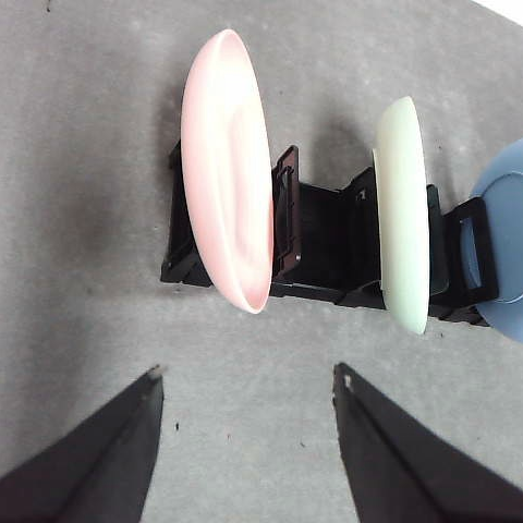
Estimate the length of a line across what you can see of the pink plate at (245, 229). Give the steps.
Actual span: about 16.8 cm
Edges: (213, 36), (240, 307)
Span in pixels = sqrt((240 - 213)^2 + (307 - 36)^2) = 272 px
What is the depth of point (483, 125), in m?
0.659
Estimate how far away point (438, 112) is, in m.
0.628
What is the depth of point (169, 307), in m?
0.402
